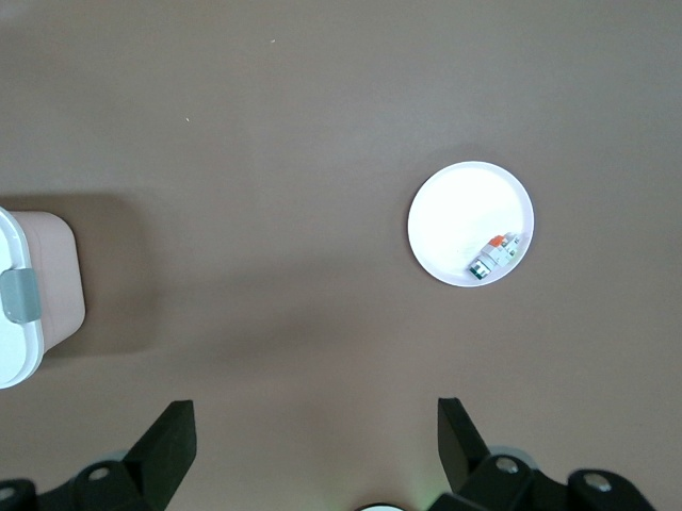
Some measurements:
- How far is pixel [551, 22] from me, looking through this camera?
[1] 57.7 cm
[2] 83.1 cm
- 1
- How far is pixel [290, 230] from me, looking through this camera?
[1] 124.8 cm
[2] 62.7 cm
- 2
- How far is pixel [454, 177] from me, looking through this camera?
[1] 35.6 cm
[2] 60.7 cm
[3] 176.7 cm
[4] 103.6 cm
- 2
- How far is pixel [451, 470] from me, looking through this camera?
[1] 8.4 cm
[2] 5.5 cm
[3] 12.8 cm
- 3
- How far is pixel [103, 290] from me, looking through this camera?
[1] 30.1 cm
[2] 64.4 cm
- 2
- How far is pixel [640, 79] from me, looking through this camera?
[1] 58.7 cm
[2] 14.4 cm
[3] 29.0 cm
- 1
